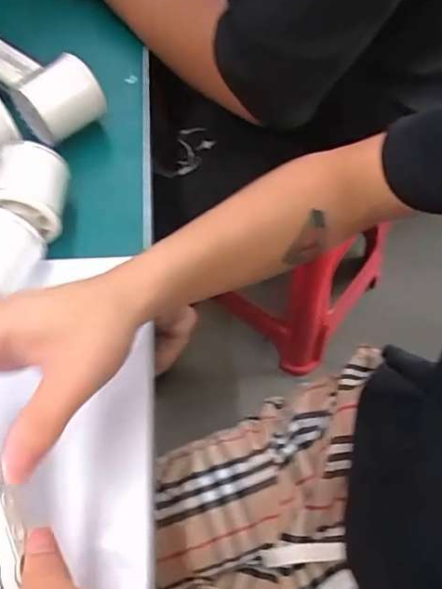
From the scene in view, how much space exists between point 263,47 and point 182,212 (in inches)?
11.13

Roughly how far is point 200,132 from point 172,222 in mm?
126

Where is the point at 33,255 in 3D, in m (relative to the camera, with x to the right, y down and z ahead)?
(-0.131, -0.027, 0.359)

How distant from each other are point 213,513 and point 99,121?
1.151ft

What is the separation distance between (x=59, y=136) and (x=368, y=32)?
27.1 centimetres

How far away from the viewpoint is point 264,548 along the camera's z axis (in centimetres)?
43.3

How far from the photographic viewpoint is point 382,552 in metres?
0.393

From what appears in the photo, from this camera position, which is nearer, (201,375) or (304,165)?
(304,165)

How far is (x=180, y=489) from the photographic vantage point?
1.393 ft

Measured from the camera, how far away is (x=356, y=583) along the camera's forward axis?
0.423 meters

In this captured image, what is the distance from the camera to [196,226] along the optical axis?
339mm

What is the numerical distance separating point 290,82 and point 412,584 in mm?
401

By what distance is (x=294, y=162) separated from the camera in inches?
15.31

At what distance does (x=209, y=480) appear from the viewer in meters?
0.431

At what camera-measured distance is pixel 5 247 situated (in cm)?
35.0

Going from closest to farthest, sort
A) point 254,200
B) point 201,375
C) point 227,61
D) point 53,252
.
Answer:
point 254,200 < point 53,252 < point 227,61 < point 201,375

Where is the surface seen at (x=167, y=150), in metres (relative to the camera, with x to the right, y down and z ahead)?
(-0.074, -0.201, 0.732)

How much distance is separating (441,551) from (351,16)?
0.389 m

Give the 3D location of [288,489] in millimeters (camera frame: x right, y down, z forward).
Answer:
(56, 162, 432)

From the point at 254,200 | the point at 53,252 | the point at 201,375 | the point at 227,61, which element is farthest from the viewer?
the point at 201,375

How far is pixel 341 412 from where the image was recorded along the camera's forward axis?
45.4 centimetres

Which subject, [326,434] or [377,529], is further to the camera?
[326,434]

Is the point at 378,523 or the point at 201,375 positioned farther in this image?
the point at 201,375
